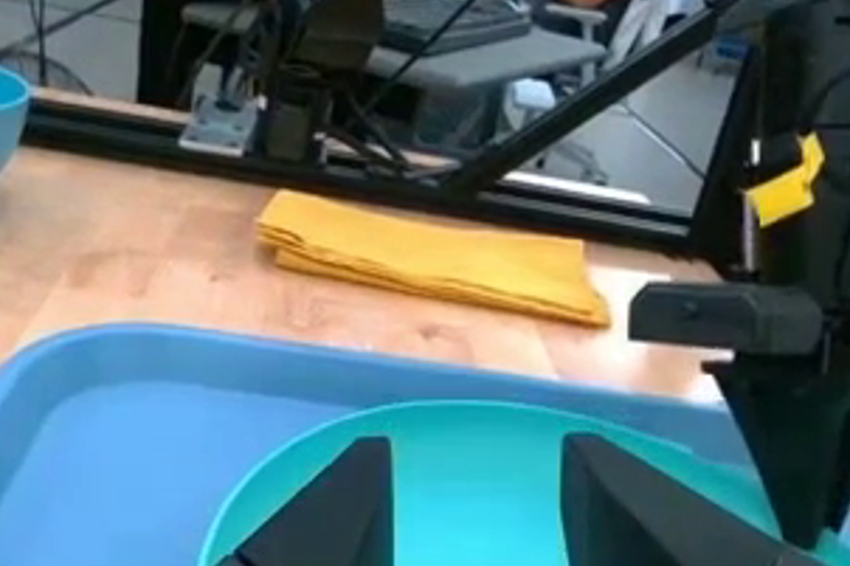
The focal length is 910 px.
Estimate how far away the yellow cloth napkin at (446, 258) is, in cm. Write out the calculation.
Physical span: about 23.2 cm
Endpoints: (259, 226), (592, 284)
Apparent span = sqrt((592 - 259)^2 + (284 - 226)^2) = 338 px
Distance = focal length * physical span / apparent span = 910 * 23.2 / 338 = 62.5 cm
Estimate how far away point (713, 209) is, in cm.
75.5
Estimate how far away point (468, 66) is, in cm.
106.7
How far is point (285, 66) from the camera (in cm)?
70.1
